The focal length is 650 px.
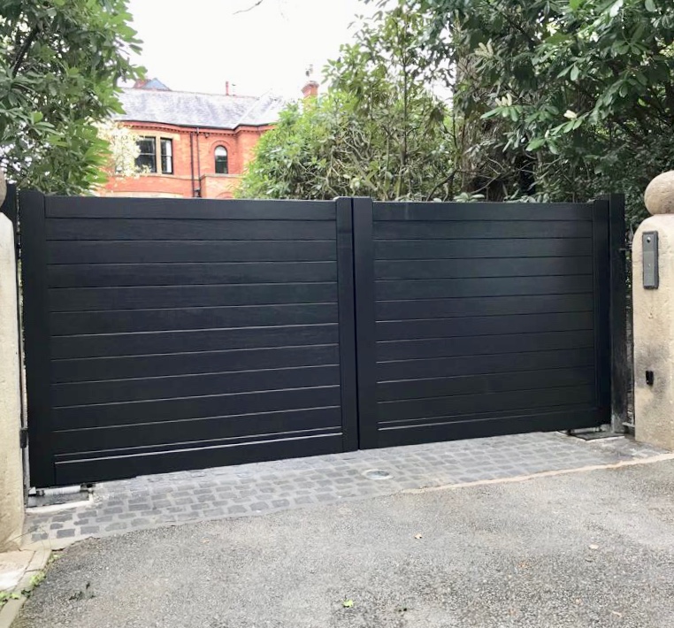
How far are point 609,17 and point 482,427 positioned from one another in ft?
11.6

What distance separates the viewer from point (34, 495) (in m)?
4.67

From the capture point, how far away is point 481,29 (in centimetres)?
722

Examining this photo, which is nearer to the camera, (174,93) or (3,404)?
(3,404)

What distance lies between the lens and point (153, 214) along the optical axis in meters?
4.94

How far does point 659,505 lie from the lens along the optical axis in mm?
4395

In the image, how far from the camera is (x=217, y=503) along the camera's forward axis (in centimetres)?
450

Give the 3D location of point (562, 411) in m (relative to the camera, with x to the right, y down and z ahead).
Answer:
(2.15, 0.93, 6.14)

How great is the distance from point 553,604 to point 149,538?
2307 mm

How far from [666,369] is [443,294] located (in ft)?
6.61

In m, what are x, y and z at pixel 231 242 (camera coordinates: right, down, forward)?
(-0.85, -0.57, 5.18)

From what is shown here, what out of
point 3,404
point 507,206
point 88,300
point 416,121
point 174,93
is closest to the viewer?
point 3,404

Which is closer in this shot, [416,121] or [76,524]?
[76,524]

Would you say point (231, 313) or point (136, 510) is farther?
point (231, 313)

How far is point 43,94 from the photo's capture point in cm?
643

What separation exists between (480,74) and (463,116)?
1.71 m

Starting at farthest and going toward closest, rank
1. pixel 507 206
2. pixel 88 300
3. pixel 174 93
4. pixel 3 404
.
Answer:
pixel 174 93 → pixel 507 206 → pixel 88 300 → pixel 3 404

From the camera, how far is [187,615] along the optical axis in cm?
304

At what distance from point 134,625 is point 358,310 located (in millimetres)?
3135

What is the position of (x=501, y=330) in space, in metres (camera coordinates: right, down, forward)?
(1.51, 0.15, 5.95)

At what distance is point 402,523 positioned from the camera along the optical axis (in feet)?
13.5

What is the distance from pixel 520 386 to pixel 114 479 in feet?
11.9

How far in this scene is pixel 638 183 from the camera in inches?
265
